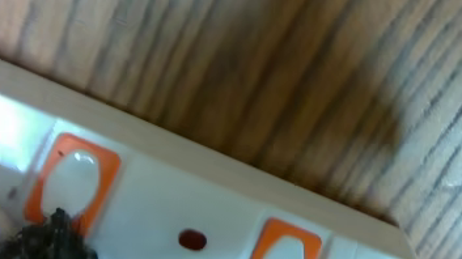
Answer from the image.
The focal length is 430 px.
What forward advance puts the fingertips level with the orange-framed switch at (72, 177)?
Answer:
0.010 m ahead.
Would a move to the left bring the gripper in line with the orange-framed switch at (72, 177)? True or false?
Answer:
true
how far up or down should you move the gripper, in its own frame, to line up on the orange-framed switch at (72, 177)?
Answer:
Approximately 0.010 m up.
